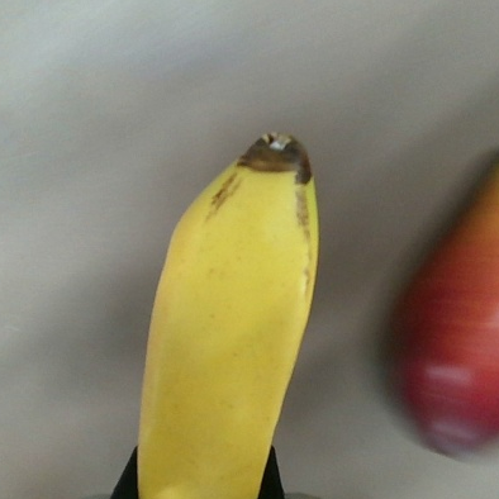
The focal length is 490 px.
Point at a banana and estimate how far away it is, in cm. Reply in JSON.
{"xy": [238, 275], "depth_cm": 10.4}
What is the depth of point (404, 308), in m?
0.18
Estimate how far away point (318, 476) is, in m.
0.25
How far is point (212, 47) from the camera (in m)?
0.16
